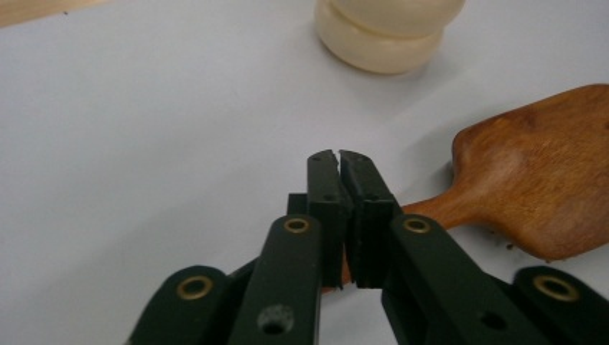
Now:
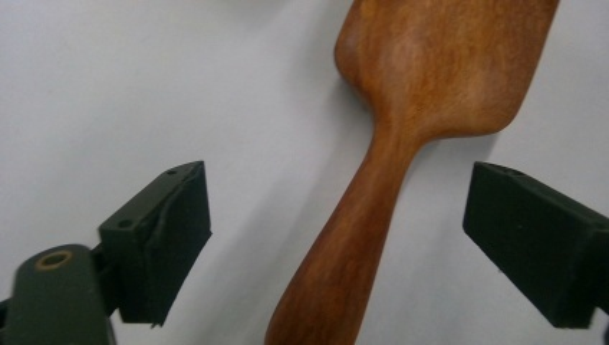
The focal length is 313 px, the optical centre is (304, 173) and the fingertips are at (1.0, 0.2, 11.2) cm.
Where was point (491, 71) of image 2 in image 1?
[563, 211]
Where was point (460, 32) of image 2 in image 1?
[556, 173]
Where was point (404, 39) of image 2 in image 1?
[511, 151]
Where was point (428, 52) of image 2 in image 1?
[522, 169]
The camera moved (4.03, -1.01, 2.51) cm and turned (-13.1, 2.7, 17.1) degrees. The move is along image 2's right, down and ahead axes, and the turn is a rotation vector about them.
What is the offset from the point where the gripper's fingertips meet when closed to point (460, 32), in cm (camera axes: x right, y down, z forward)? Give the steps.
Same point in image 1: (556, 173)
Lens distortion: small
Corrected for the turn = (556, 173) rotated by (13.1, -2.7, -17.1) degrees = (523, 28)
Shift in x = 523 - 460 = 63 px
Pixels from centre = 523 - 304 = 219 px
Depth = (focal length * move right - pixels from centre * move ahead) / shift = (313 * 4.03 - 219 * 2.51) / 63 = (1261.39 - 549.69) / 63 = 711.7 / 63 = 11.3 cm
Right of the camera = (x - centre x) * depth / focal length = (460 - 304) * 11.3 / 313 = 5.6 cm
Down from the camera = (y - centre y) * depth / focal length = (32 - 173) * 11.3 / 313 = -5.1 cm
Offset = (right, down, depth) - fingertips = (5.6, -5.1, 11.3) - (1.0, 0.2, 11.2) = (4.6, -5.3, 0.1) cm
Is that point where the fingertips would close? no
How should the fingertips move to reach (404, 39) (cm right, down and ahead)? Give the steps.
Same point in image 1: (511, 151)
Lens distortion: small
Corrected for the turn = (511, 151) rotated by (13.1, -2.7, -17.1) degrees = (476, 18)
Shift in x = 476 - 404 = 72 px
Pixels from centre = 476 - 304 = 172 px
Depth = (focal length * move right - pixels from centre * move ahead) / shift = (313 * 4.03 - 172 * 2.51) / 72 = (1261.39 - 431.72) / 72 = 829.67 / 72 = 11.5 cm
Right of the camera = (x - centre x) * depth / focal length = (404 - 304) * 11.5 / 313 = 3.7 cm
Down from the camera = (y - centre y) * depth / focal length = (39 - 173) * 11.5 / 313 = -4.9 cm
Offset = (right, down, depth) - fingertips = (3.7, -4.9, 11.5) - (1.0, 0.2, 11.2) = (2.7, -5.1, 0.3) cm
Is that point where the fingertips would close? no
